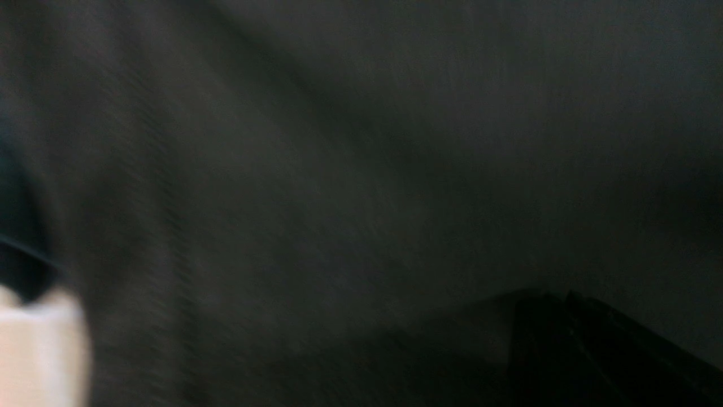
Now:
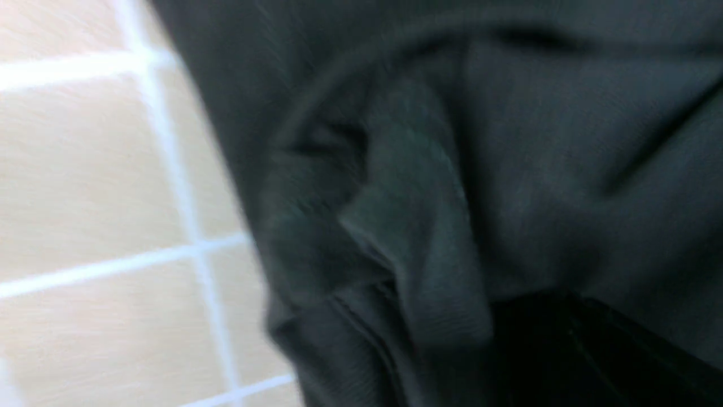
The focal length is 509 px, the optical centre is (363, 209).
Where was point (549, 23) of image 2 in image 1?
out of view
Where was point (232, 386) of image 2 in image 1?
out of view
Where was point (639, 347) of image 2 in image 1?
on the gripper
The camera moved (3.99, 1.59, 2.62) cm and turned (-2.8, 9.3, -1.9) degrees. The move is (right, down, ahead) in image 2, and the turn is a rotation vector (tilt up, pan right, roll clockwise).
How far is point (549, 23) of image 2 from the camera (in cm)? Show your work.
In image 1: out of view, so can't triangulate
Depth by eye ≈ 11.3 cm
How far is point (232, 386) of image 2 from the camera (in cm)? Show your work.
In image 1: out of view, so can't triangulate
Depth by eye ≈ 13.3 cm
